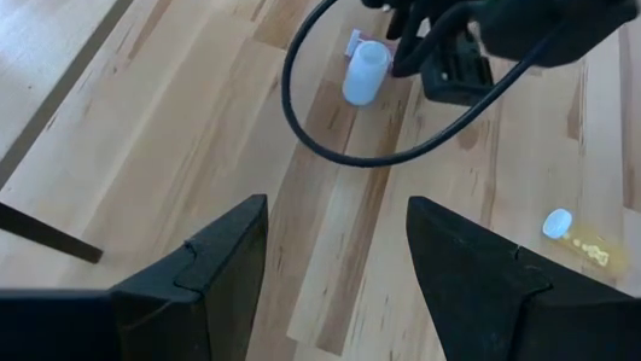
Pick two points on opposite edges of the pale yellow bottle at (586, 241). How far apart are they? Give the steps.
True span ≈ 8.2 cm
Opposite edges: (547, 217), (627, 266)
Span in the image = sqrt((627 - 547)^2 + (266 - 217)^2) = 94 px
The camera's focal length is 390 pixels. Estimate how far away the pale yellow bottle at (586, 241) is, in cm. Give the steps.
Depth = focal length * true span / span in the image = 390 * 8.2 / 94 = 34.0 cm
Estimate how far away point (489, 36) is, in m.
0.223
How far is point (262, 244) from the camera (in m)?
0.095
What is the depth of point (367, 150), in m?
0.362
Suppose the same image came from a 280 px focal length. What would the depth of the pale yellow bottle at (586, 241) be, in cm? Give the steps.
Depth = focal length * true span / span in the image = 280 * 8.2 / 94 = 24.4 cm
